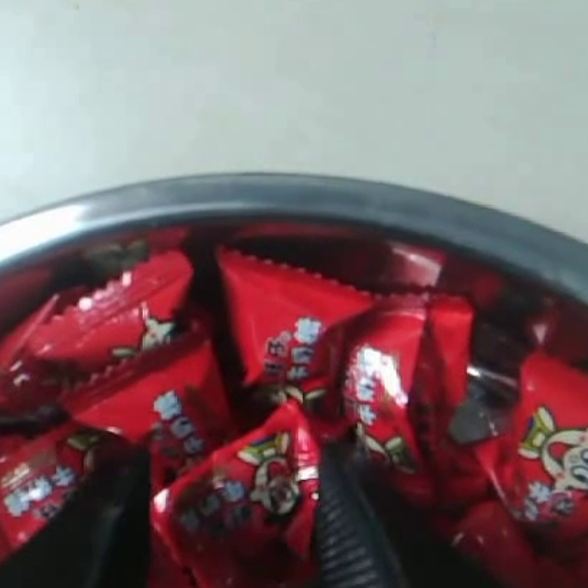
tool tip to the candy at x=290, y=313, distance please
Round it.
3 centimeters.
